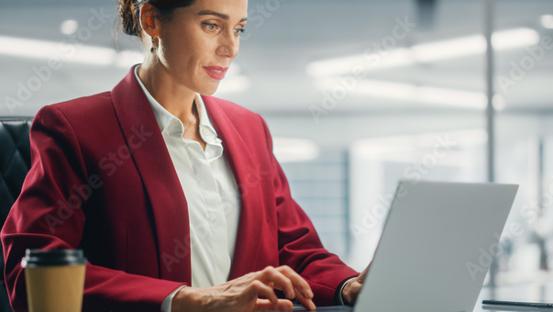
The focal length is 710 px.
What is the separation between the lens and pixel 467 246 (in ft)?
3.59

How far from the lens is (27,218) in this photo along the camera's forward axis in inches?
47.4

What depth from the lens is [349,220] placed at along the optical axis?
3.40 meters

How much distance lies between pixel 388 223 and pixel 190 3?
2.57 ft

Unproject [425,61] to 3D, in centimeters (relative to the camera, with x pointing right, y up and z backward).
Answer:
(74, 47, -353)

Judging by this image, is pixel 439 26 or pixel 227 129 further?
pixel 439 26

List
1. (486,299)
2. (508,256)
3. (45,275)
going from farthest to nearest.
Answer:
(508,256) > (486,299) > (45,275)

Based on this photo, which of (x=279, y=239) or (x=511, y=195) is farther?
(x=279, y=239)

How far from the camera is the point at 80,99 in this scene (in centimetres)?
142

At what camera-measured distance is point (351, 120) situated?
3435mm

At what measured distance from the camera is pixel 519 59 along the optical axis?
3517 mm

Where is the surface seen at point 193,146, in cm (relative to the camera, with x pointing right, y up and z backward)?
(-18, 2, -154)

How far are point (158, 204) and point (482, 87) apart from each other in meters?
2.49

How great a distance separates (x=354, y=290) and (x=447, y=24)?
252 centimetres

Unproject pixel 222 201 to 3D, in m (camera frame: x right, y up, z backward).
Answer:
(-0.12, -0.10, -1.54)

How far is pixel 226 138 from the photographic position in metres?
1.59

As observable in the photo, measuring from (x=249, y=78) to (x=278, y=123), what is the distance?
25 centimetres

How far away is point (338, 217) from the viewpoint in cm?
339

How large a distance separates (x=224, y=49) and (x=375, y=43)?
2069mm

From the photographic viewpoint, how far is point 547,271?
13.2ft

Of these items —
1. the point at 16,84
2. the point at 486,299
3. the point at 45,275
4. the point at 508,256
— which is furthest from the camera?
the point at 508,256

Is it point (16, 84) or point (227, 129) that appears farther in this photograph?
point (16, 84)

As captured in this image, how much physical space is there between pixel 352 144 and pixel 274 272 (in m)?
2.40
